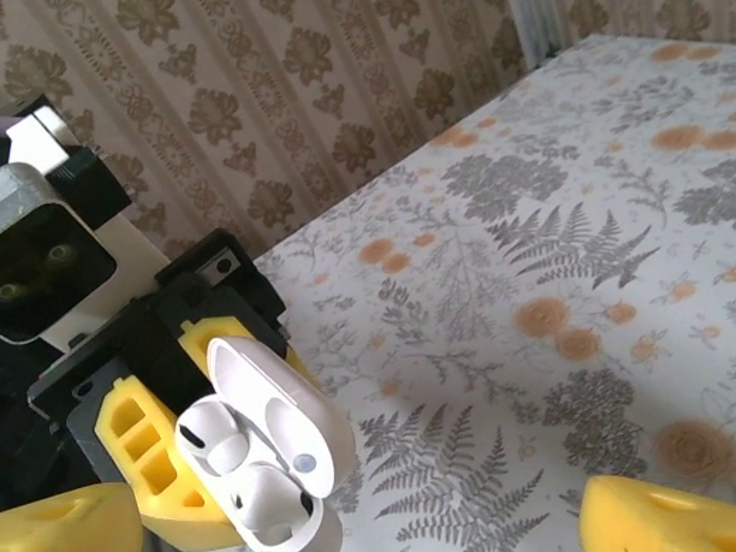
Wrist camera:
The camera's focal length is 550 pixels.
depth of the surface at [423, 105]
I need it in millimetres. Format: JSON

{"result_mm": 807}

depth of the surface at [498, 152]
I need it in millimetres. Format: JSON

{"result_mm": 639}

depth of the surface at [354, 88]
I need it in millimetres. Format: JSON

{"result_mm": 754}

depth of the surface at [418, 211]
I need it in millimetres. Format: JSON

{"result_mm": 620}

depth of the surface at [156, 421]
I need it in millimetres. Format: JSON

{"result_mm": 167}

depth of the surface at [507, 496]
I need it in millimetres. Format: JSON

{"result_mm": 334}

